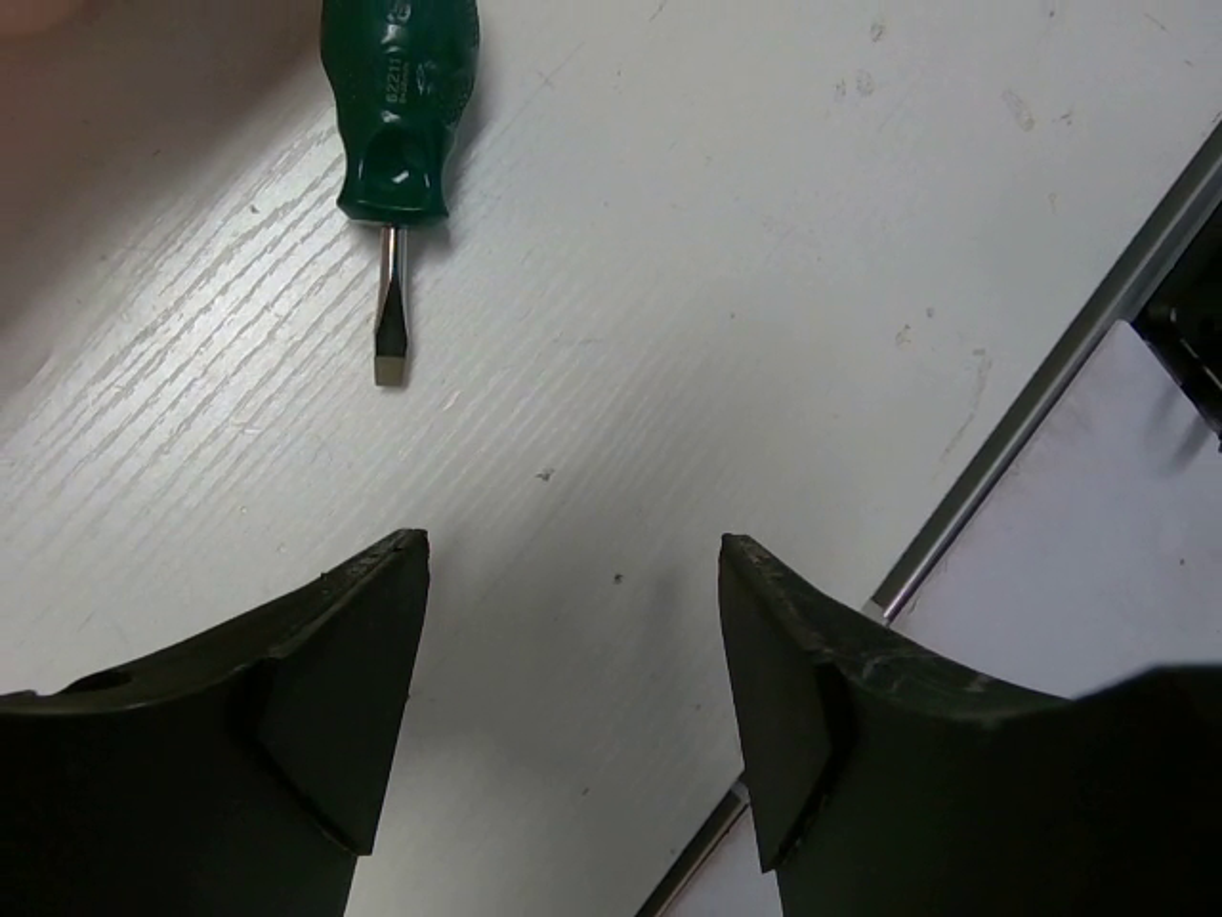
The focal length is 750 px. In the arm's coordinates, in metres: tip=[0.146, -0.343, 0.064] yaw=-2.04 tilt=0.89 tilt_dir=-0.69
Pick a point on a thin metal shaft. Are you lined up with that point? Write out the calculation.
Thin metal shaft: at (392, 342)
Where the gripper would land if lowered straight down: (527, 525)
Error right in the image ~ -0.034 m
Error up in the image ~ 0.045 m
Image right, in the arm's axes = (cos(yaw), sin(yaw)) = (cos(-2.04), sin(-2.04)) = (-0.452, -0.892)
Image up, in the arm's axes = (-sin(yaw), cos(yaw)) = (0.892, -0.452)
Move = error right * image right + error up * image up = -0.034 * (-0.452, -0.892) + 0.045 * (0.892, -0.452) = (0.056, 0.010) m
Target = tip + move = (0.146, -0.343) + (0.056, 0.010) = (0.202, -0.333) m
Length of the move = sqrt(0.056**2 + 0.010**2) = 0.057 m
Lined up (within 0.02 m)? 0.057 >= 0.02, so no
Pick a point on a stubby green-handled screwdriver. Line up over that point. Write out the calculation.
Stubby green-handled screwdriver: at (396, 56)
Where the gripper would land if lowered straight down: (527, 525)
Error right in the image ~ -0.034 m
Error up in the image ~ 0.102 m
Image right, in the arm's axes = (cos(yaw), sin(yaw)) = (cos(-2.04), sin(-2.04)) = (-0.452, -0.892)
Image up, in the arm's axes = (-sin(yaw), cos(yaw)) = (0.892, -0.452)
Move = error right * image right + error up * image up = -0.034 * (-0.452, -0.892) + 0.102 * (0.892, -0.452) = (0.106, -0.016) m
Target = tip + move = (0.146, -0.343) + (0.106, -0.016) = (0.252, -0.359) m
Length of the move = sqrt(0.106**2 + (-0.016)**2) = 0.107 m
Lined up before moving (within 0.02 m)? 0.107 >= 0.02, so no
